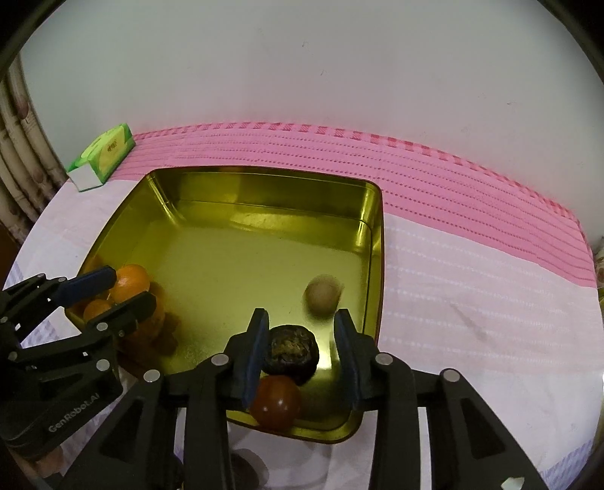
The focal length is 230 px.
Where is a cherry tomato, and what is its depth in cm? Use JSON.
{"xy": [275, 407], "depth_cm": 9.3}
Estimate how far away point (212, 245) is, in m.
0.204
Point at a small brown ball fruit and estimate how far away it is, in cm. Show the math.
Pixel: (324, 291)
Edge pixels: (305, 291), (339, 300)
Apparent size = √((339 - 305)² + (300 - 291)²) = 35 px
True size ≈ 2.5 cm
Distance from the camera = focal length × true size / apparent size = 230 × 2.5 / 35 = 16.4 cm
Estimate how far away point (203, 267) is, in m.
0.191
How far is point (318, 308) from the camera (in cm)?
16.1
